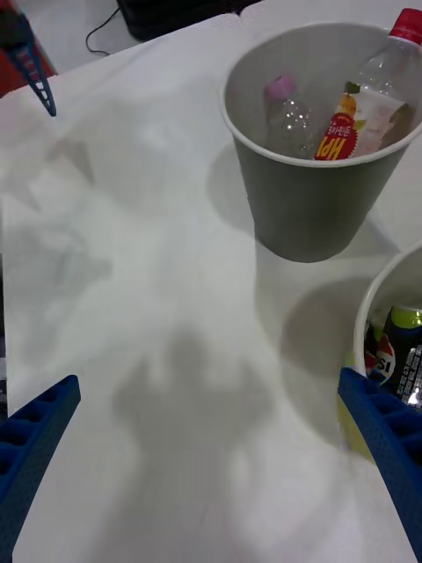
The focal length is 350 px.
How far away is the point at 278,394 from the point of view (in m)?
0.437

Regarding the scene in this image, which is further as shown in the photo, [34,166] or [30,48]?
[34,166]

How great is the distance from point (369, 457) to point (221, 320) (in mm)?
241

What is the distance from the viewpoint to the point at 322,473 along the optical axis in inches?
15.49

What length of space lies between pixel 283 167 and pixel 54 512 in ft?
1.549

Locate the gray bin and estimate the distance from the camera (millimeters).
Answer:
[308,201], 353 millimeters

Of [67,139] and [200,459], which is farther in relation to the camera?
[67,139]

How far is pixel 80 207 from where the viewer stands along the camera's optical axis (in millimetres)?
620

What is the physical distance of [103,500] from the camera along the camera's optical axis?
1.363 ft

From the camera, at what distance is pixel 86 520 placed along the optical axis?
0.408 meters

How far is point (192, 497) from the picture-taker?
0.404 metres

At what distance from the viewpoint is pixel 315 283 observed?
1.609 ft

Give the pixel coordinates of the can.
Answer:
[391, 362]

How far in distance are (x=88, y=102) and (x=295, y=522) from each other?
0.833 meters

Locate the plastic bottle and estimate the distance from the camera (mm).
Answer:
[349,132], 352 mm

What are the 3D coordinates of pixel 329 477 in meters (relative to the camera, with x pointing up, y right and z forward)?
(-0.221, 0.139, 0.391)

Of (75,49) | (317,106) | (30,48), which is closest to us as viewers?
(30,48)

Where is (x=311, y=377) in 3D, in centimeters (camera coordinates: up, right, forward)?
(-11.9, 13.3, 43.9)

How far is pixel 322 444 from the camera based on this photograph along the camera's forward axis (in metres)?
0.406

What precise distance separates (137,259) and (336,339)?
1.047ft
